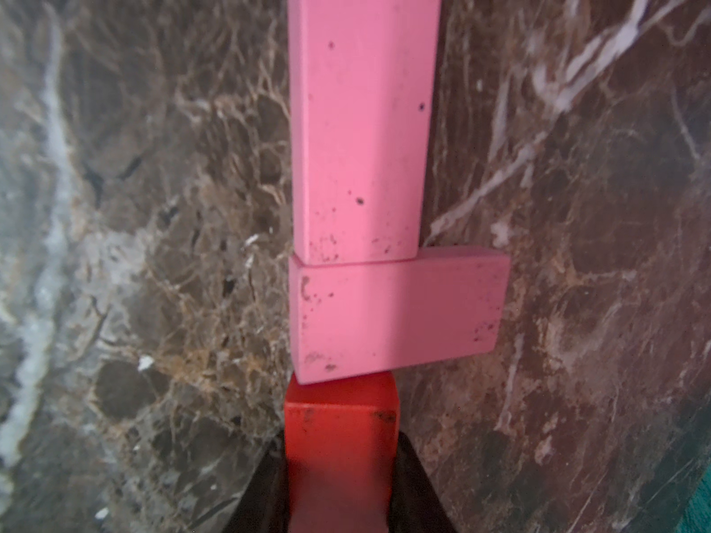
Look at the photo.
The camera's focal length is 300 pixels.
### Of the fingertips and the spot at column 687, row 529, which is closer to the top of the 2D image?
The fingertips are closer to the top edge than the spot at column 687, row 529.

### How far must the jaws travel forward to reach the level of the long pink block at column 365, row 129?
Estimated 0.8 centimetres.

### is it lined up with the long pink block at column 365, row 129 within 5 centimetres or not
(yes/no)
no

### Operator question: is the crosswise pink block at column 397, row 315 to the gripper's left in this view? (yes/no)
no

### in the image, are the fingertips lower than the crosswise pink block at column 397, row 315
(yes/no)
Yes.

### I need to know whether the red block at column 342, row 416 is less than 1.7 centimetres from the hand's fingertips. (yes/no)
no

